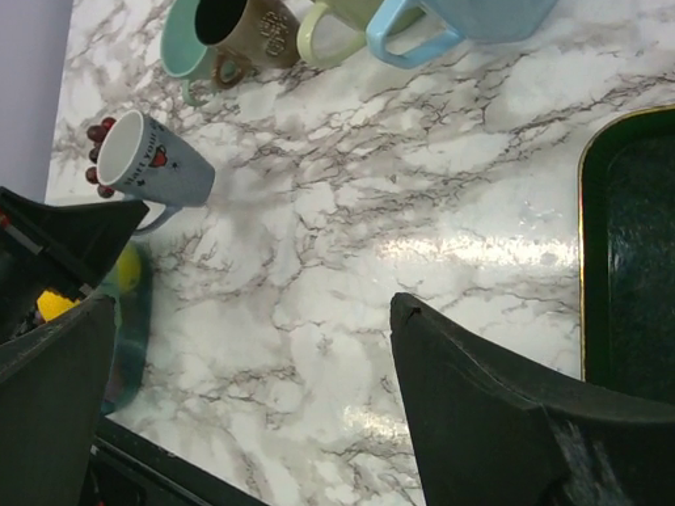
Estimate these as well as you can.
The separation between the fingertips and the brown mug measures 31.3 centimeters.
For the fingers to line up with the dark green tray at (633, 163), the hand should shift 20.7 centimeters to the right.
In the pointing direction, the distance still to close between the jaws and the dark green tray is 13.0 centimeters.
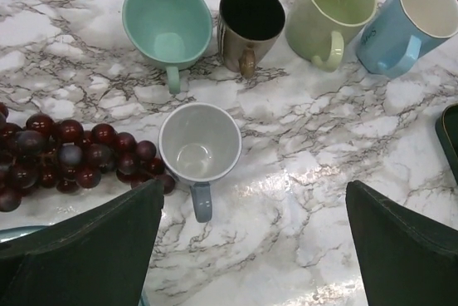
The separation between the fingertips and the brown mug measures 26.7 centimeters.
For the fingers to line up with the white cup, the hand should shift 6.4 centimeters to the left.
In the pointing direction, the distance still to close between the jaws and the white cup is 14.4 centimeters.
